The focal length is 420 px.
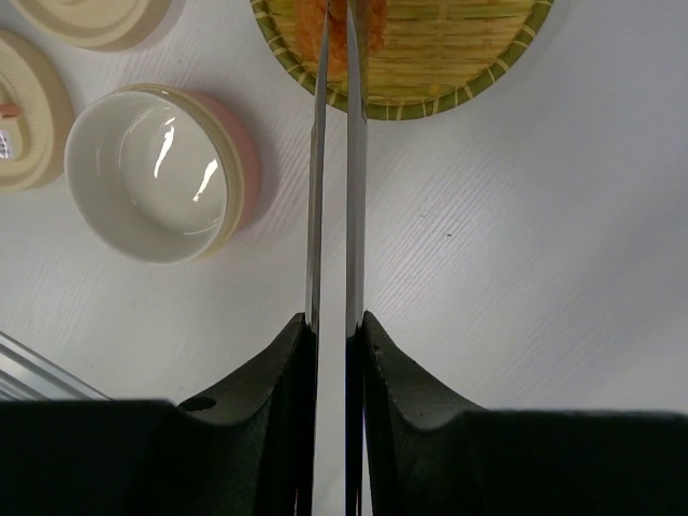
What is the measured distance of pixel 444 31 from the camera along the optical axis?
249 mm

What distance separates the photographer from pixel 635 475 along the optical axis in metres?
0.031

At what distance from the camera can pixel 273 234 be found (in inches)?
12.60

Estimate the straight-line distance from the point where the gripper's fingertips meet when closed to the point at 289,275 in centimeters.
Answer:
18.6

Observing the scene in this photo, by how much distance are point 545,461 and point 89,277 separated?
1.308 ft

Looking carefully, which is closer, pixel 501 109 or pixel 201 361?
pixel 501 109

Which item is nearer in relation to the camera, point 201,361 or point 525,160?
point 525,160

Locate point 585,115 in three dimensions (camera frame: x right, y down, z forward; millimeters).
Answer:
(153, -92, 263)

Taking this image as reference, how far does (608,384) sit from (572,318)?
67 mm

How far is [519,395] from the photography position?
34.1 cm

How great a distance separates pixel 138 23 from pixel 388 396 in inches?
11.56

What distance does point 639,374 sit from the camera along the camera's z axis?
0.320 metres

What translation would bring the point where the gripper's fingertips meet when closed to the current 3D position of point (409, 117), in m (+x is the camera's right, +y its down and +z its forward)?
(0.044, -0.108, 0.109)

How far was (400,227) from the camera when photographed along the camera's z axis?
12.00 inches

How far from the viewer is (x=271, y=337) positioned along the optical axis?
1.156 ft

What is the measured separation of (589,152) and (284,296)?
239mm

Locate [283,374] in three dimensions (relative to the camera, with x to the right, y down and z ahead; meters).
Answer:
(-0.013, 0.024, 0.090)

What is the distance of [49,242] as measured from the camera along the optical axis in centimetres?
34.8

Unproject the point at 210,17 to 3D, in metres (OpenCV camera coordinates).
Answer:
(-0.087, -0.159, 0.273)

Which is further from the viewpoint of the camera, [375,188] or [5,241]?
[5,241]

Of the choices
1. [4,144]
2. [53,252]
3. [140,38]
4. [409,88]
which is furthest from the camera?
[53,252]

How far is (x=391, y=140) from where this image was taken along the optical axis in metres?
0.285

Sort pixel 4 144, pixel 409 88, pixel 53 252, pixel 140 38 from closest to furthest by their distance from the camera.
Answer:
pixel 409 88 → pixel 140 38 → pixel 4 144 → pixel 53 252

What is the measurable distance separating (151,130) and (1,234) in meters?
0.180

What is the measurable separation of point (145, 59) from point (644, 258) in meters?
0.372

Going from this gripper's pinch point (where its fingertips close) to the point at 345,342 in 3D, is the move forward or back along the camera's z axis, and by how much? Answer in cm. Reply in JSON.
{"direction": "back", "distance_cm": 3.5}

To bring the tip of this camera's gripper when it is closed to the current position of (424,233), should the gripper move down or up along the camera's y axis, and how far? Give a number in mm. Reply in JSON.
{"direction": "up", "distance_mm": 40}
